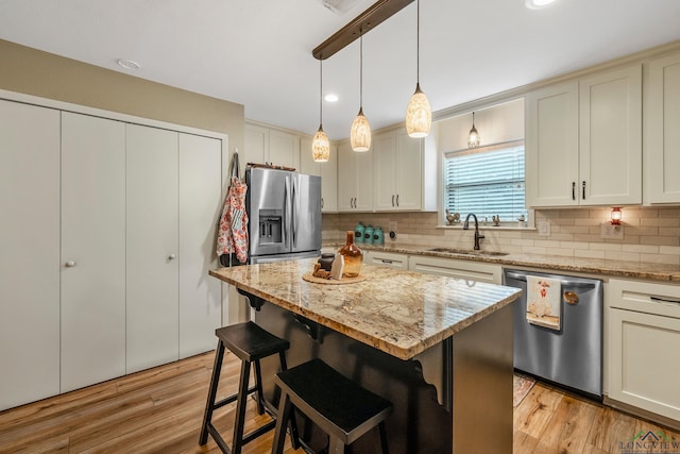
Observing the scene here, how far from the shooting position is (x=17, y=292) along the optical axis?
6.86 feet

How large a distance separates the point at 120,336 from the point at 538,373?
3264mm

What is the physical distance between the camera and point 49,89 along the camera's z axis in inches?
86.4

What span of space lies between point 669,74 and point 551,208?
1134 mm

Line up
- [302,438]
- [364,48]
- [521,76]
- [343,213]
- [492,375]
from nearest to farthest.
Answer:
[492,375], [302,438], [364,48], [521,76], [343,213]

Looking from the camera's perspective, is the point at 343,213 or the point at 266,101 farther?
the point at 343,213

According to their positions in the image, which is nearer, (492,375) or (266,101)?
(492,375)

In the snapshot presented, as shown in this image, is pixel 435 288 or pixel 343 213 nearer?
pixel 435 288

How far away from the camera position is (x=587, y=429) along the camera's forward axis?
1853 mm

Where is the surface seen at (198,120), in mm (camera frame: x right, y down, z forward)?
(-1327, -994, 2896)

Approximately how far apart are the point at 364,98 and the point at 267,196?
53.9 inches

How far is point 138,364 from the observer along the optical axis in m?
2.57

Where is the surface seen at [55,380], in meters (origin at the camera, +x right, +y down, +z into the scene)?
(-2.04, 1.10, 2.22)

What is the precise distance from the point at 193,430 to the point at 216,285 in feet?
4.50

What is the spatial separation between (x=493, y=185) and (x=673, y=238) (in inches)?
55.3

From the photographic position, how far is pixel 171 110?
108 inches

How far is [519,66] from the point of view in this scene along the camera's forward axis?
92.3 inches

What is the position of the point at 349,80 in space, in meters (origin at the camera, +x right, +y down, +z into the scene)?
(0.08, -1.23, 2.60)

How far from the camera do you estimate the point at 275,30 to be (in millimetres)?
1910

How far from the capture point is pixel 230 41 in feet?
6.69

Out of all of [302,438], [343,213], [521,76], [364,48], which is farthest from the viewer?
[343,213]

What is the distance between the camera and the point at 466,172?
11.4ft

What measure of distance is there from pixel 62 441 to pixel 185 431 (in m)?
0.67
